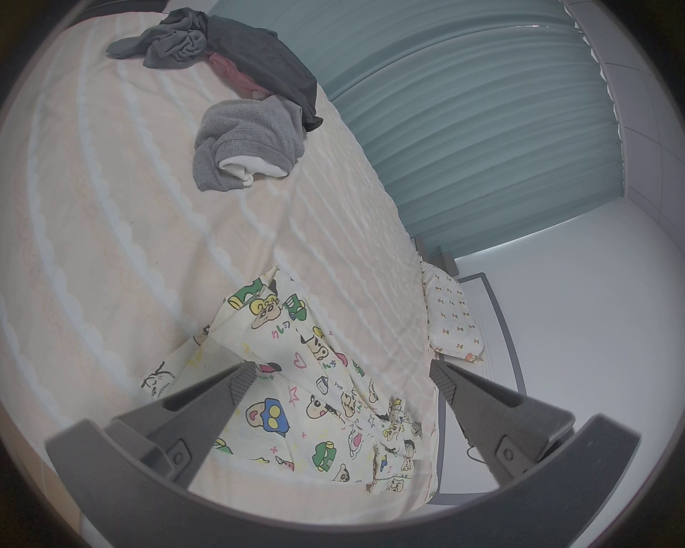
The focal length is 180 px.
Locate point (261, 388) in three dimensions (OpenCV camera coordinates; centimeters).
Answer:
(-8.3, 11.8, 16.5)

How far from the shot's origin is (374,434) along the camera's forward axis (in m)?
0.268

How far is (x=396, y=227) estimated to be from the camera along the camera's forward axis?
1.008m

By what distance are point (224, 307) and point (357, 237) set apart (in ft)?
1.305

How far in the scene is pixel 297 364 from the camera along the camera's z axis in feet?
0.674

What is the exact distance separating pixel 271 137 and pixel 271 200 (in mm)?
97

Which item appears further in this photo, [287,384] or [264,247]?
[264,247]

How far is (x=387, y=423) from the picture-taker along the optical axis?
0.302 meters

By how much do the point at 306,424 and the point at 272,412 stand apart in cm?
6.5

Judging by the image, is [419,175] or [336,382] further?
[419,175]

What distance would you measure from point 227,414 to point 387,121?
1545 millimetres

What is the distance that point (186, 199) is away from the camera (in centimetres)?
16.8

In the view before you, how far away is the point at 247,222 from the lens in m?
0.230

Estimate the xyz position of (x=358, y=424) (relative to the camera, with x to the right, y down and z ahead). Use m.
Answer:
(0.027, 0.244, 0.249)

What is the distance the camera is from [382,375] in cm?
39.5

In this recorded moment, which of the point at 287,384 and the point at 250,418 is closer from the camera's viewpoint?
the point at 250,418

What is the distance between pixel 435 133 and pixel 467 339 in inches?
53.10

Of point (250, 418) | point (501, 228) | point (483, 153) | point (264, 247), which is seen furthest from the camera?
point (501, 228)

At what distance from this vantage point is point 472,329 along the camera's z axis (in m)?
0.919

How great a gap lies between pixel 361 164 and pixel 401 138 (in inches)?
23.25

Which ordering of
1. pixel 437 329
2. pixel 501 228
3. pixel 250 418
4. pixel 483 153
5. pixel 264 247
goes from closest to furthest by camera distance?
pixel 250 418
pixel 264 247
pixel 437 329
pixel 483 153
pixel 501 228

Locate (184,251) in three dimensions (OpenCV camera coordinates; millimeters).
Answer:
(-161, -23, 155)

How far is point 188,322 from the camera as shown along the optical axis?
0.464 ft
